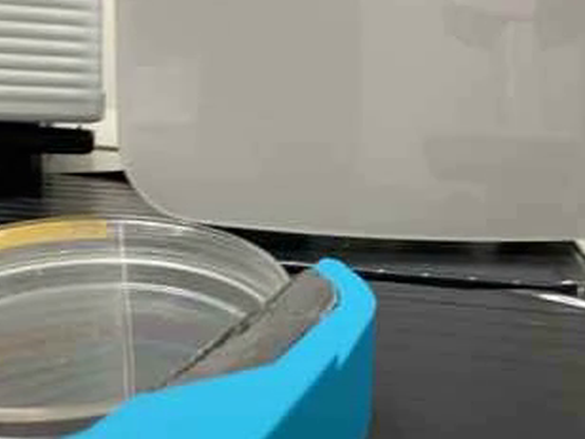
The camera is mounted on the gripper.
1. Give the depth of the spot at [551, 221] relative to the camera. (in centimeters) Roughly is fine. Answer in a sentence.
The spot at [551, 221] has a depth from the camera of 31 centimeters.
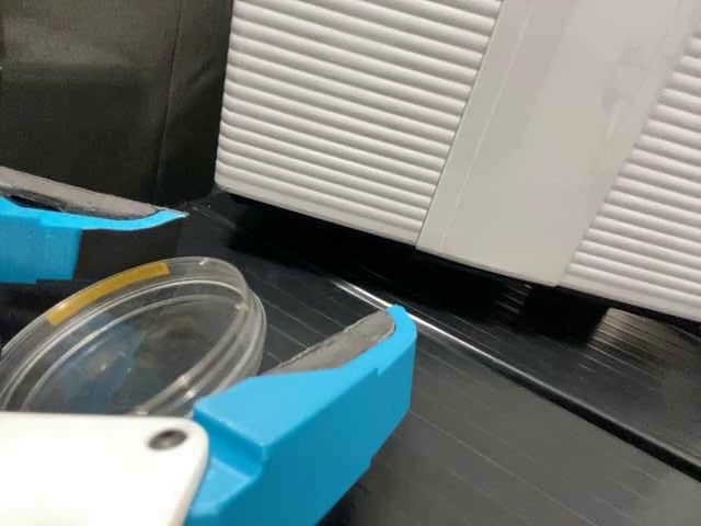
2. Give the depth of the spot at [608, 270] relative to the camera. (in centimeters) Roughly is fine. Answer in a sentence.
The spot at [608, 270] has a depth from the camera of 26 centimeters.
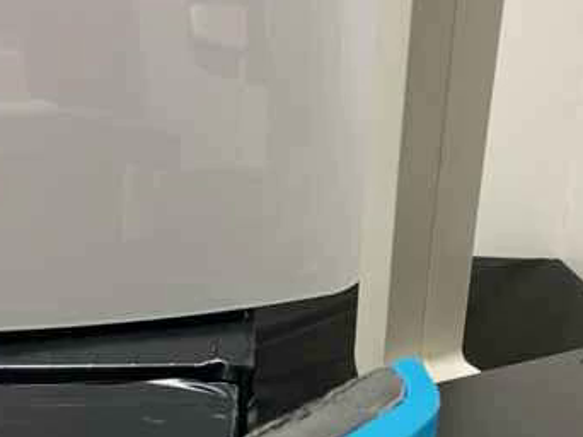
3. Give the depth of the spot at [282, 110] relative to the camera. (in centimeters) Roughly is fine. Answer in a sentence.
The spot at [282, 110] has a depth from the camera of 35 centimeters.
